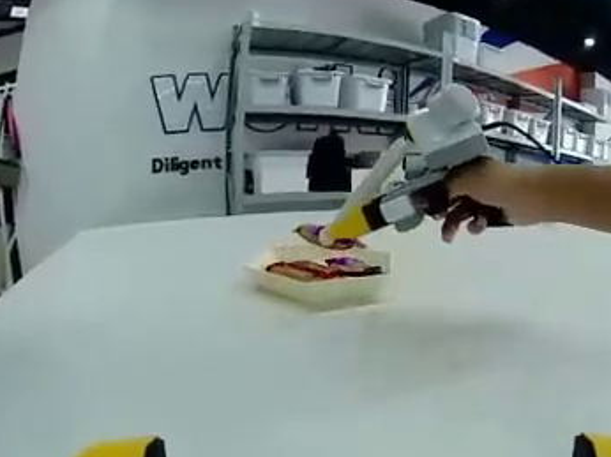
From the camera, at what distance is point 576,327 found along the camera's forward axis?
367 mm

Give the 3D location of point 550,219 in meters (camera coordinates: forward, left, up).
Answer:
(0.299, -0.229, 0.015)

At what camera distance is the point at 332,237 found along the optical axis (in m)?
0.40

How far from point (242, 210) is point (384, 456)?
2191 mm

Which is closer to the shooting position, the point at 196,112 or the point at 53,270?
the point at 53,270

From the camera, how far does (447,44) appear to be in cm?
244.7

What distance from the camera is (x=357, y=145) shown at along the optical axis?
9.677 ft

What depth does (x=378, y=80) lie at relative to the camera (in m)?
2.38

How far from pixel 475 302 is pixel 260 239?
51.5 cm

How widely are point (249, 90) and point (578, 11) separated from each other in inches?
137.89

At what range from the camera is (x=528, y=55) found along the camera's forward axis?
11.185 ft

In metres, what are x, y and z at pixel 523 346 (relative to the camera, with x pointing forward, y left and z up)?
(0.333, -0.231, -0.123)

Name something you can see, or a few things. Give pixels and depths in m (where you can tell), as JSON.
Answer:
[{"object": "large round table", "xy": [324, 419], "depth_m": 0.247}, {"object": "shallow cream container", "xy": [320, 274]}]

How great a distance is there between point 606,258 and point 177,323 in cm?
96.4

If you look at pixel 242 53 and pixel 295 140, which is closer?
pixel 242 53

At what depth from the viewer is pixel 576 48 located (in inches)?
130.57

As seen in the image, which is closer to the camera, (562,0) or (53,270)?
(53,270)

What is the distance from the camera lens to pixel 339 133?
2894mm
